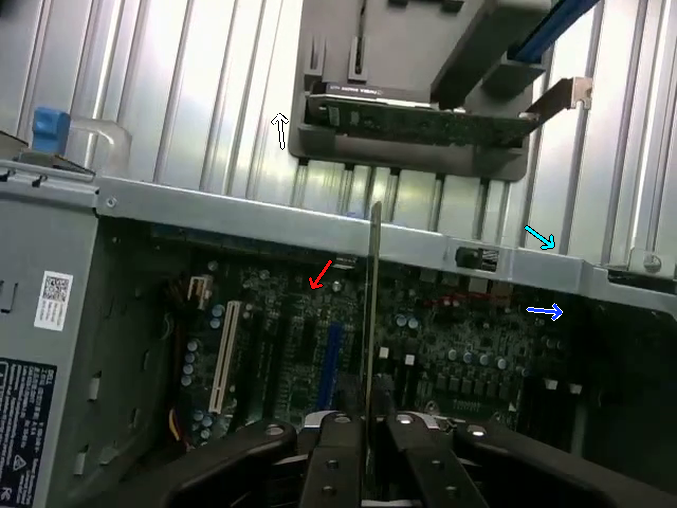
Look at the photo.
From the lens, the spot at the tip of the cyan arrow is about 14.3 inches away.
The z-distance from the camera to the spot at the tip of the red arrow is 13.4 inches.
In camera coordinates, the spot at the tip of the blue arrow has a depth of 13.7 inches.
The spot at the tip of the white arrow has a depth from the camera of 13.9 inches.
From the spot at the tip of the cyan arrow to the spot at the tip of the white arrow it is 10.3 inches.
